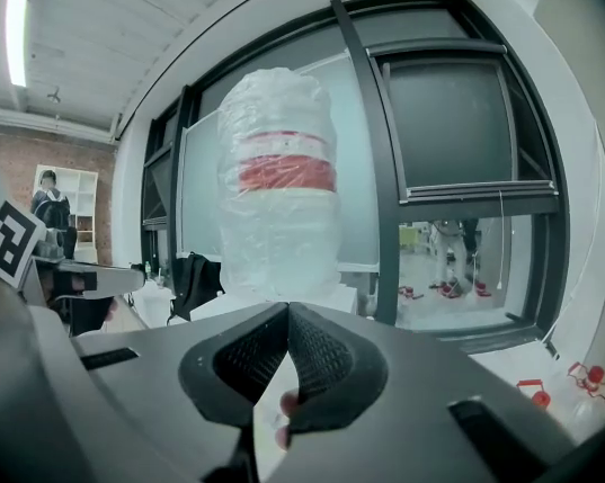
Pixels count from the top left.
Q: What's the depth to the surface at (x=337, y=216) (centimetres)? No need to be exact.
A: Its depth is about 32 centimetres.
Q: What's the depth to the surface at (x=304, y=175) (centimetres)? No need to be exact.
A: Its depth is about 26 centimetres.
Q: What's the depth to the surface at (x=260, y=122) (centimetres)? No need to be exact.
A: Its depth is about 23 centimetres.
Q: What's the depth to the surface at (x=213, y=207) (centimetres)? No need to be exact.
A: Its depth is about 116 centimetres.
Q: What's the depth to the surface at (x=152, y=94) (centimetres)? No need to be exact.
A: Its depth is about 113 centimetres.
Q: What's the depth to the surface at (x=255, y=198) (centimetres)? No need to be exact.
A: Its depth is about 25 centimetres.
